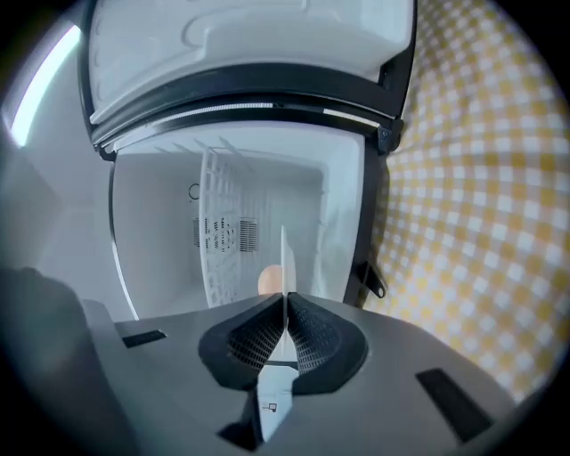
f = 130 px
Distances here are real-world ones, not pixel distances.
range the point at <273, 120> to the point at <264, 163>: 4.9 inches.
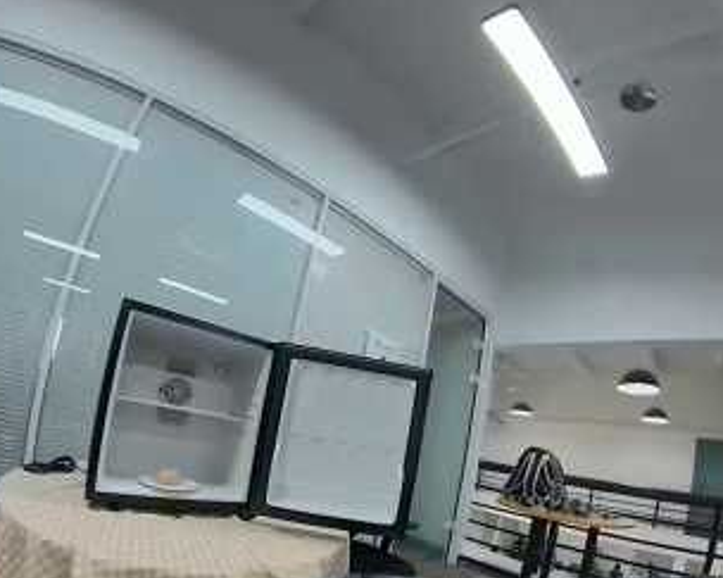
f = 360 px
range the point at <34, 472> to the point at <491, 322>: 137.6 inches.
